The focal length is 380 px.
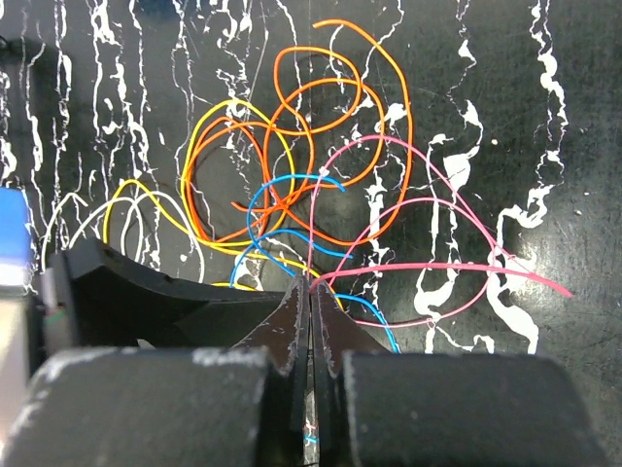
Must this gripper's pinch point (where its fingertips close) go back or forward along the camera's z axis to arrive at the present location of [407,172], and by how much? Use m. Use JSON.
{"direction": "forward", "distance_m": 0.064}

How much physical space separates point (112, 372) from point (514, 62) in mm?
223

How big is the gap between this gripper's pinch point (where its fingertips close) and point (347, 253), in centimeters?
9.2

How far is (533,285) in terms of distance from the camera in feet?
0.647

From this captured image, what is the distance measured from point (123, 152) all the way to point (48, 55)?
0.442 ft

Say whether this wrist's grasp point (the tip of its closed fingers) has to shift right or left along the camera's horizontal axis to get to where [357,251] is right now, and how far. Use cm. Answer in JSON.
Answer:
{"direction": "right", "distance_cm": 2.8}

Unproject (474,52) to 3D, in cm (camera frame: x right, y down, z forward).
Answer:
(8.4, -9.8, 19.9)

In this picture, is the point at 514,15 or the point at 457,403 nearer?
the point at 457,403

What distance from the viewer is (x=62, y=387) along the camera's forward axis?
0.106 ft

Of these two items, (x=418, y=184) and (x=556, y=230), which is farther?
(x=418, y=184)

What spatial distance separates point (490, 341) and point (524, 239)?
0.059m

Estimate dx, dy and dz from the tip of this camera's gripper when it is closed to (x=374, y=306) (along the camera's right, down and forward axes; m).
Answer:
(0.039, 0.023, 0.086)

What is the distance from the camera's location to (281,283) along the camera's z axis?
26.4 centimetres

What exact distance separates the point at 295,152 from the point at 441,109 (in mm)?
93

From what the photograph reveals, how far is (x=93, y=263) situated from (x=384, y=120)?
0.167 meters

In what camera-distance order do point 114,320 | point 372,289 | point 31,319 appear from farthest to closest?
point 372,289 → point 114,320 → point 31,319

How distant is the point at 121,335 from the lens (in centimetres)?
15.3

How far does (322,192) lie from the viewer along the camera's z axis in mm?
244

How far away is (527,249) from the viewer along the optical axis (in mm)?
197

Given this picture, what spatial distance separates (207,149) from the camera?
0.280m

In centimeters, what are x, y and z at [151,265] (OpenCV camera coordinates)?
(-13.6, 2.3, 31.6)

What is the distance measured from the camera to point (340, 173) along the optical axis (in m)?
0.237

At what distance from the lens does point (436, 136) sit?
0.211 m

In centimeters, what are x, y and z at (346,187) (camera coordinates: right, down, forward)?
(2.0, -3.1, 23.7)

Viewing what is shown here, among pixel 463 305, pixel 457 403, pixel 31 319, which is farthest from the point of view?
pixel 463 305

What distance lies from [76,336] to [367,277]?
6.25 inches

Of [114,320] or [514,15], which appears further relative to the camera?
[514,15]
